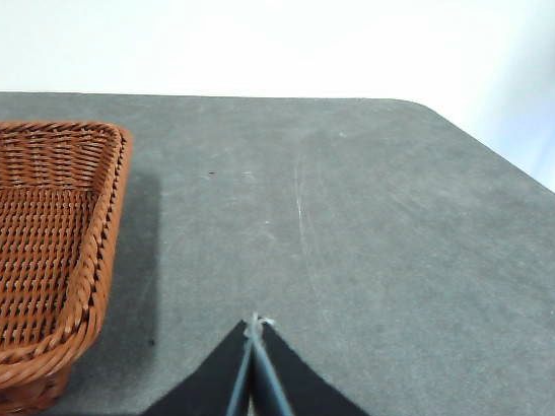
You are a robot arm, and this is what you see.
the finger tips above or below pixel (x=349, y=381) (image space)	above
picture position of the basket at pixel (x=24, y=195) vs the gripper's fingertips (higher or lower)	higher
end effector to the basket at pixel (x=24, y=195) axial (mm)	273
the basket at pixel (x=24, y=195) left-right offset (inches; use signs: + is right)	-8
